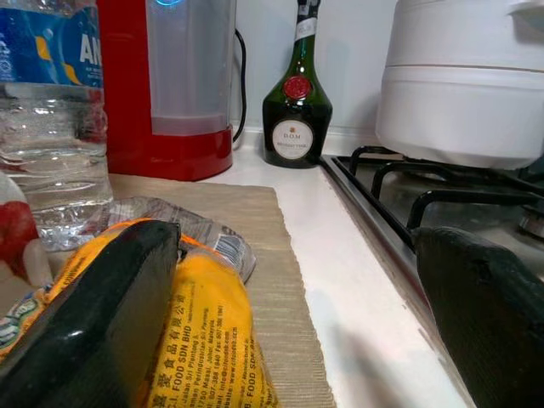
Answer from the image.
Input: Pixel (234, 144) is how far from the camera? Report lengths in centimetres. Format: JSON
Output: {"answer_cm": 56.7}
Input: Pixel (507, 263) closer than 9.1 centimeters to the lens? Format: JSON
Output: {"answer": true}
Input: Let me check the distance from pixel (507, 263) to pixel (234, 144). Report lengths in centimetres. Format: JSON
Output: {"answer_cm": 52.1}
